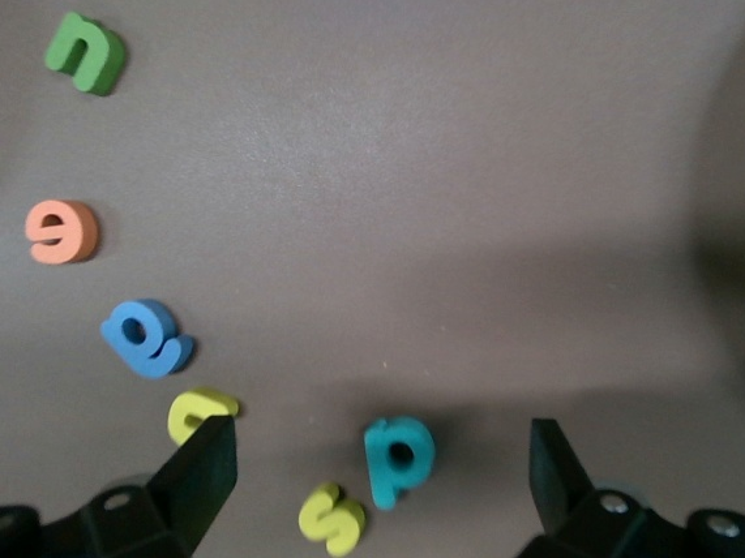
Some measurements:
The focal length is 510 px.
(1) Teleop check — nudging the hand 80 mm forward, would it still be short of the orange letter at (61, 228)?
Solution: Nope.
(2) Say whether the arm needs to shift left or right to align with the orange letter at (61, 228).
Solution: Confirmed: left.
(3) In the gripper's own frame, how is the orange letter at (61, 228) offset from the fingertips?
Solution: You'd move 131 mm to the left, 63 mm up and 44 mm forward.
